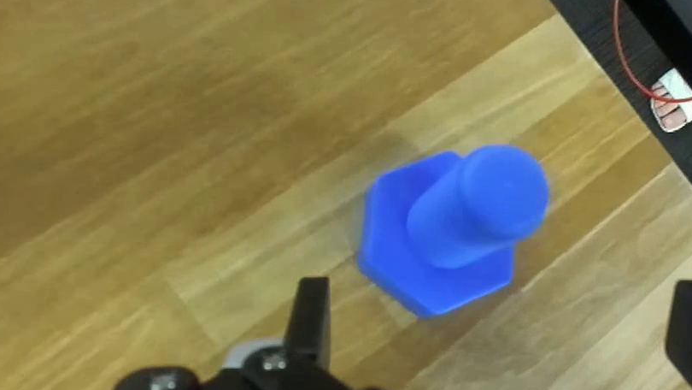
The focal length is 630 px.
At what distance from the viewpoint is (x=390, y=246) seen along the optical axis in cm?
17.6

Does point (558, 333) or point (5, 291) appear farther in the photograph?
point (558, 333)

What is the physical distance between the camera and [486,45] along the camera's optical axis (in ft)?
0.717

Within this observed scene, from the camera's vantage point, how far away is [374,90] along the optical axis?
0.206 m

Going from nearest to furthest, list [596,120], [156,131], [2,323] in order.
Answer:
[2,323] → [156,131] → [596,120]

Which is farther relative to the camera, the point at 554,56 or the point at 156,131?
the point at 554,56

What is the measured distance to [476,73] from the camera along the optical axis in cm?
21.5

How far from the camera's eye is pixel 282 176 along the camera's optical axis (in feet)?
0.632

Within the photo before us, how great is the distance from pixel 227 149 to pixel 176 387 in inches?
3.85

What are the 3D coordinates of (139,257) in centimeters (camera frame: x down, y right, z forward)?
(1.8, -5.8, 17.9)

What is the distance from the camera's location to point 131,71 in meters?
0.194

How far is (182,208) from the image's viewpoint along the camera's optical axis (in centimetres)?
18.5

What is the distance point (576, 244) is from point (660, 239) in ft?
0.108

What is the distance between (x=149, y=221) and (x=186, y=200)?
12mm

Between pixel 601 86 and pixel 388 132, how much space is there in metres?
0.083

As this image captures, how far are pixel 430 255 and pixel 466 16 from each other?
0.313 ft

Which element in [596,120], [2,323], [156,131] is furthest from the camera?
[596,120]

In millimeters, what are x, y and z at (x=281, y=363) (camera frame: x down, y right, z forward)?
(31, -12, 113)

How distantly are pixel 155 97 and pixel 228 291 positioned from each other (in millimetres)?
62

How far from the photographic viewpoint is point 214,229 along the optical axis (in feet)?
0.606

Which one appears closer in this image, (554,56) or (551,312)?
(551,312)

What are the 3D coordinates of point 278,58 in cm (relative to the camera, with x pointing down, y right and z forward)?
(-4.3, -2.1, 20.3)

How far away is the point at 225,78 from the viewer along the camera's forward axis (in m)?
0.198
